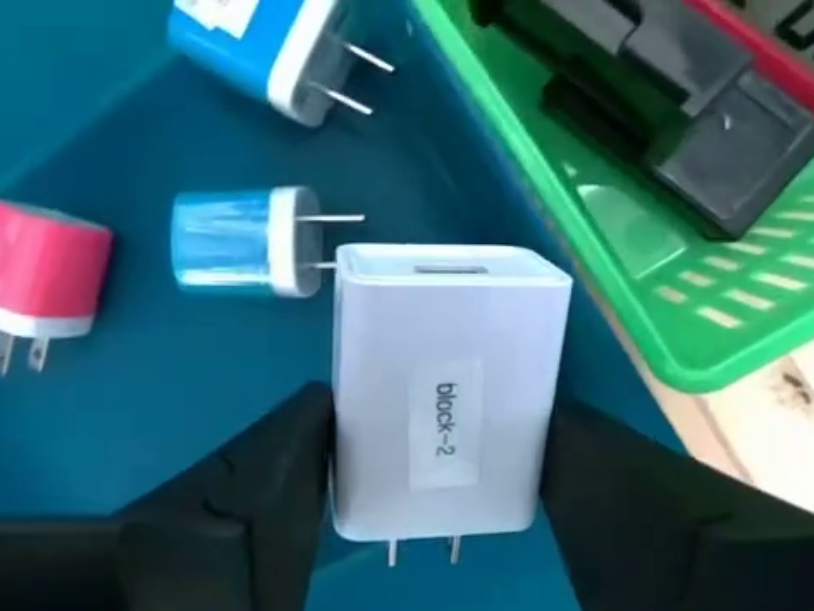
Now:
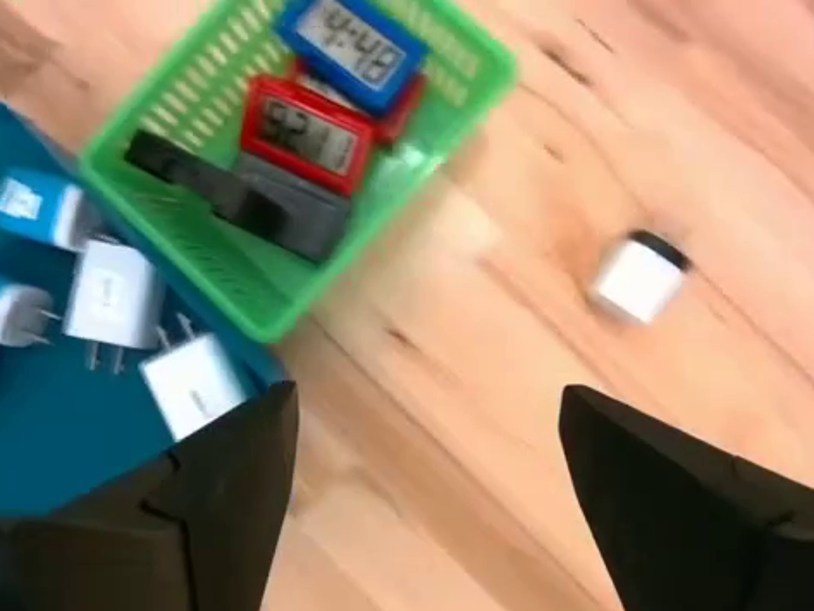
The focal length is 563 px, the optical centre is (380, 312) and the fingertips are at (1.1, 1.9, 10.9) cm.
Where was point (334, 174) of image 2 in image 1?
[800, 61]
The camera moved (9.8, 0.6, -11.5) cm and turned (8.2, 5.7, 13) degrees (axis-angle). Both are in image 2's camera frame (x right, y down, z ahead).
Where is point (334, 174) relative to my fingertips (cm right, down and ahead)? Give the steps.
In image 1: (800, 61)
Lens distortion: small
With the camera's turn undone = (800, 61) rotated by (-8.2, -5.7, -13) degrees = (649, 93)
Disparity in x = 649 - 334 = 315 px
Pixels from centre = 649 - 380 = 269 px
Depth = (focal length * move right - pixels from centre * move ahead) / disparity = (563 * 9.8 - 269 * (-11.5)) / 315 = (5517.4 - (-3093.5)) / 315 = 8610.9 / 315 = 27.3 cm
Right of the camera = (x - centre x) * depth / focal length = (334 - 380) * 27.3 / 563 = -2.2 cm
Down from the camera = (y - centre y) * depth / focal length = (174 - 312) * 27.3 / 563 = -6.7 cm
From the fingertips = (right, down, depth) - fingertips = (-2.2, -6.7, 27.3) - (1.1, 1.9, 10.9) = (-3.3, -8.6, 16.4) cm
Between the fingers? no
